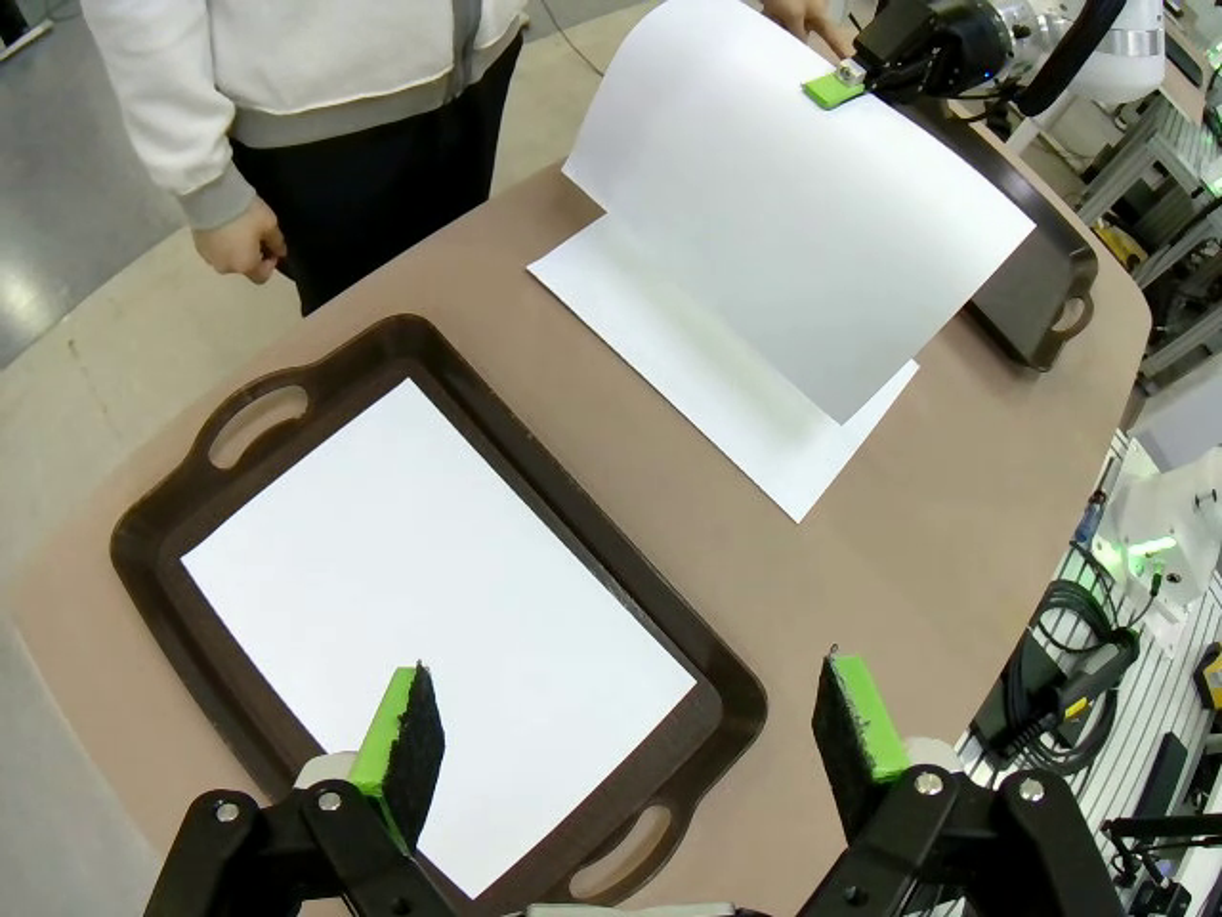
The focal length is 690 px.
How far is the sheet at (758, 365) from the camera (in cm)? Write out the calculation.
Actual span ≈ 29.4 cm
Opposite edges: (586, 227), (858, 445)
Apparent span = sqrt((858 - 586)^2 + (445 - 227)^2) = 349 px
Depth = focal length * actual span / apparent span = 690 * 29.4 / 349 = 58.1 cm
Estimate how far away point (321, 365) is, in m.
0.458
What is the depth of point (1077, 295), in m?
0.668
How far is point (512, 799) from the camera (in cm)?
40.1
